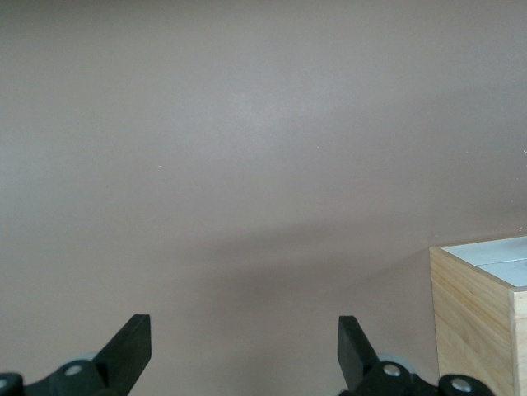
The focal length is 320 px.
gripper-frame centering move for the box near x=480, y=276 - right 30.6 cm, down 6.5 cm
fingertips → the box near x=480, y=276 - 41.2 cm
